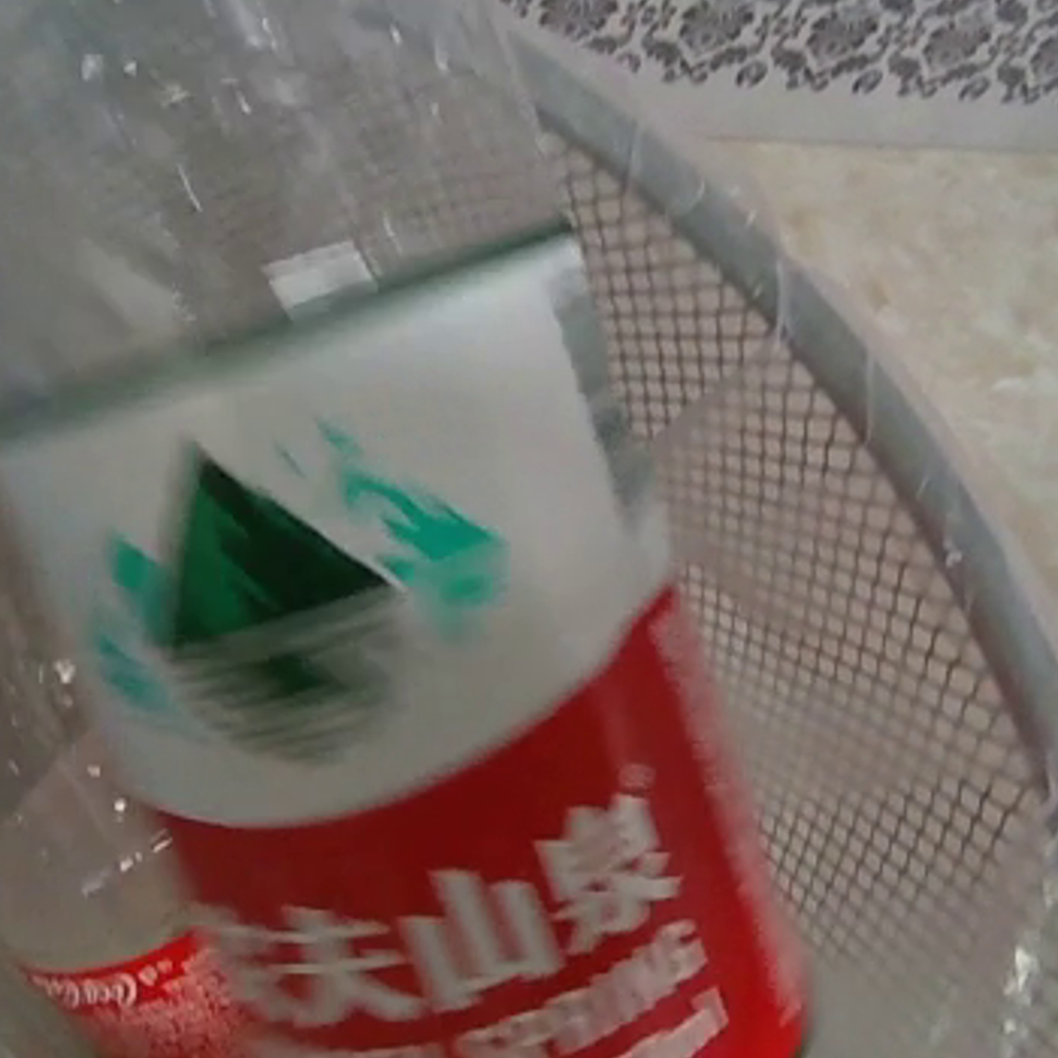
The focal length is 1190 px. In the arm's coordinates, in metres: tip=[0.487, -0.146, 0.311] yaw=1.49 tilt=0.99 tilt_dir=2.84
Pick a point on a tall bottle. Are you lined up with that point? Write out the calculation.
Tall bottle: at (488, 941)
Where the gripper would land if lowered straight down: (490, 911)
Error right in the image ≈ 0.000 m
Error up in the image ≈ -0.003 m
Image right, in the arm's axes = (cos(yaw), sin(yaw)) = (cos(1.49), sin(1.49)) = (0.081, 0.997)
Image up, in the arm's axes = (-sin(yaw), cos(yaw)) = (-0.997, 0.081)
Move = error right * image right + error up * image up = 0.000 * (0.081, 0.997) + (-0.003) * (-0.997, 0.081) = (0.003, 0.000) m
Target = tip + move = (0.487, -0.146) + (0.003, 0.000) = (0.490, -0.146) m
Length of the move = sqrt(0.003^2 + 0.000^2) = 0.003 m
Lined up (within 0.02 m)? 0.003 < 0.02, so yes
